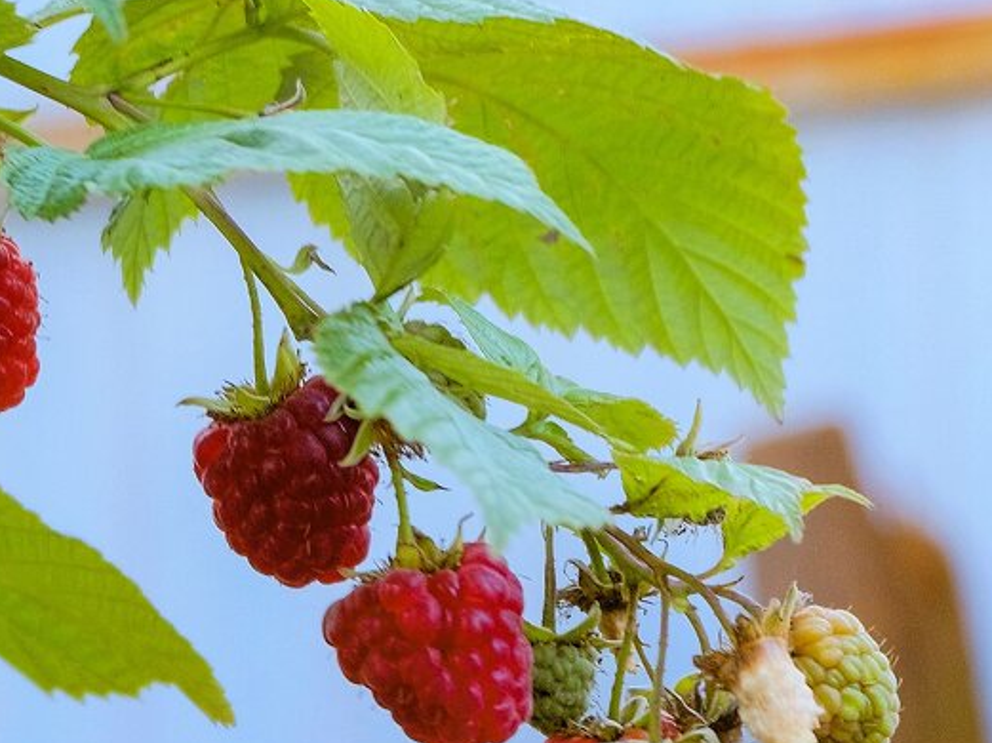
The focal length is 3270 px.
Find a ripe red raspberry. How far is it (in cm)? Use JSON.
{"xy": [440, 648], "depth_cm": 32.1}
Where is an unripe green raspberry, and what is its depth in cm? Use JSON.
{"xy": [846, 684], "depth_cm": 32.7}
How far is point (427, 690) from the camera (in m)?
0.318
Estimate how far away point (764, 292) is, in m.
0.409
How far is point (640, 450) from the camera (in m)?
0.325
